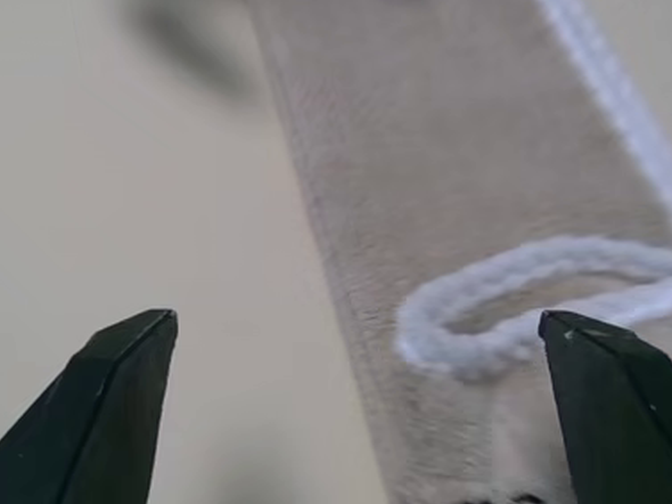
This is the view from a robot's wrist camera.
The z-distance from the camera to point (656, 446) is 8.7 cm.
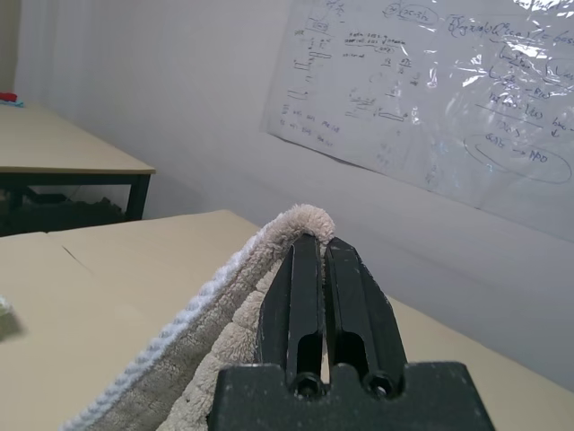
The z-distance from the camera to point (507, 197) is 115.9 cm.
